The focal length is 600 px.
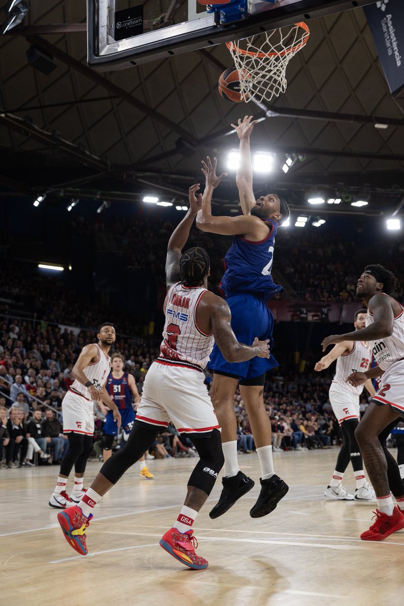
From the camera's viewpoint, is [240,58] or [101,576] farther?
[240,58]

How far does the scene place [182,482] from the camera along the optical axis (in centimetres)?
1102

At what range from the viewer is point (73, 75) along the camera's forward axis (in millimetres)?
23094

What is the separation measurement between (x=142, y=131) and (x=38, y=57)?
9404 millimetres

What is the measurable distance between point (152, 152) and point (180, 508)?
69.9 ft

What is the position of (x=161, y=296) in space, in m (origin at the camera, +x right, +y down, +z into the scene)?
(-2.22, -0.37, 33.00)

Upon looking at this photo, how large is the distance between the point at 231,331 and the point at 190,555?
1600 millimetres

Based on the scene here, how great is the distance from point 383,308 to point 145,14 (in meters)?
3.52

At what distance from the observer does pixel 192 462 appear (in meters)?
16.8

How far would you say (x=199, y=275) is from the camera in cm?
481

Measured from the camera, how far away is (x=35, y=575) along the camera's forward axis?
399 centimetres

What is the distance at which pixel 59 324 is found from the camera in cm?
2628

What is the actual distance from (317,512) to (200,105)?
21106 mm

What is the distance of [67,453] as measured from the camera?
820 centimetres

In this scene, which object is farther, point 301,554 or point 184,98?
point 184,98

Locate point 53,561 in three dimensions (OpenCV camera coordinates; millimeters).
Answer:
(-1103, 1915, 4477)

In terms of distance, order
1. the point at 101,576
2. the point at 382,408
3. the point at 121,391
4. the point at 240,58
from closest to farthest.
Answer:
1. the point at 101,576
2. the point at 382,408
3. the point at 240,58
4. the point at 121,391

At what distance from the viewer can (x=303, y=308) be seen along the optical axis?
33.4 metres

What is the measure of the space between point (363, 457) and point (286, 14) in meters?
3.81

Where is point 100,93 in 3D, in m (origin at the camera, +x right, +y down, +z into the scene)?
(-4.06, -8.35, 24.09)

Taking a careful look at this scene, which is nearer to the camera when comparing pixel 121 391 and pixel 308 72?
pixel 121 391

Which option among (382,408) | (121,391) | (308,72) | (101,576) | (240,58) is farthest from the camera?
(308,72)

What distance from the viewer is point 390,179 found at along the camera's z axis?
2934 centimetres
